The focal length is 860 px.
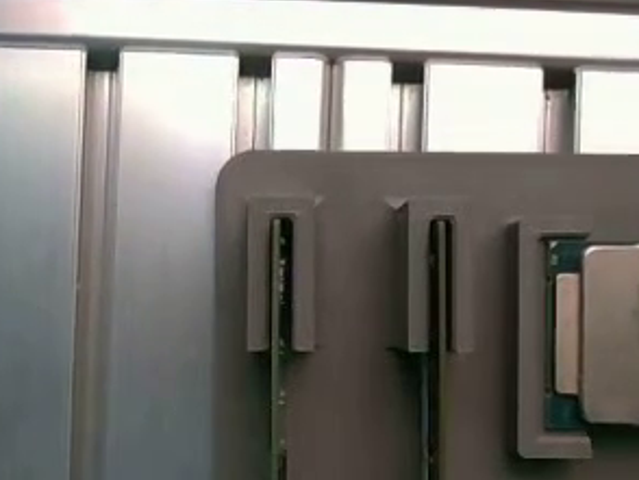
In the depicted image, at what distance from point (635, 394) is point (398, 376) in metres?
0.056

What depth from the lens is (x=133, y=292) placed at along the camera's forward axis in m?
0.219

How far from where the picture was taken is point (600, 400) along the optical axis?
203mm

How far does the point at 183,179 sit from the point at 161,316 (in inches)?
1.41

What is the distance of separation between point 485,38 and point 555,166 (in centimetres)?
3.9

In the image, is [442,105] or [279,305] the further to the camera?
[442,105]

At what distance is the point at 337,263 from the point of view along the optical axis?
21.7 centimetres

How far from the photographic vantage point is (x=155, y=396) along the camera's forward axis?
0.216 metres

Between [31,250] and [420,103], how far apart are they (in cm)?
10.9

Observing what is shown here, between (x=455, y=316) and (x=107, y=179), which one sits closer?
(x=455, y=316)

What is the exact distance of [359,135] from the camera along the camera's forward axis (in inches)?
8.93

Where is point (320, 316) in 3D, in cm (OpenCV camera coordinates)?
(0.0, 1.9, 21.5)

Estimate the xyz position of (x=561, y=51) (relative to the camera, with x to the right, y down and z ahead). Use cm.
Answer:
(6.4, -4.9, 23.2)

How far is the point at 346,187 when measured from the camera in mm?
219

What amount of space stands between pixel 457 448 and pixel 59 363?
4.09 inches

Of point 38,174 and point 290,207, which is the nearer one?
point 290,207

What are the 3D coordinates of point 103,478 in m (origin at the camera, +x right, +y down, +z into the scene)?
(-0.056, 0.062, 0.215)

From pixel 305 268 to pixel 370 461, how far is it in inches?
2.13

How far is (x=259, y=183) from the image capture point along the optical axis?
0.717ft

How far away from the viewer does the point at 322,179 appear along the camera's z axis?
0.720ft

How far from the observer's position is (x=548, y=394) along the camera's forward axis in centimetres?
20.6
